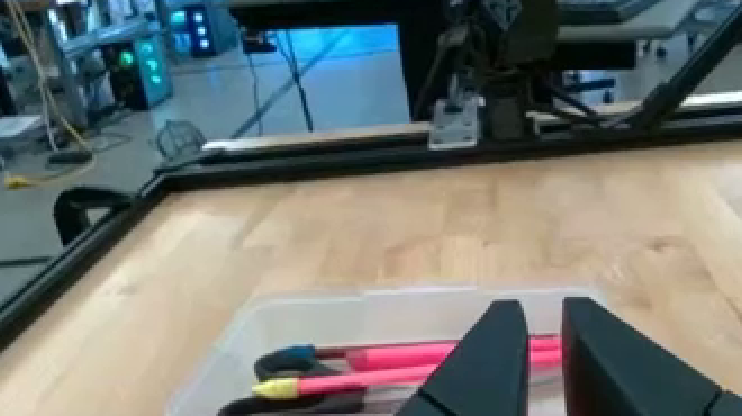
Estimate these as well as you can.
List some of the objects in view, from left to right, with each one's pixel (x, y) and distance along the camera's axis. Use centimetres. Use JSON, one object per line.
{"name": "black computer tower", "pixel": [138, 75], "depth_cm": 437.0}
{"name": "pink pen", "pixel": [311, 385], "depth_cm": 38.4}
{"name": "pink pen", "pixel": [399, 356], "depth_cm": 41.2}

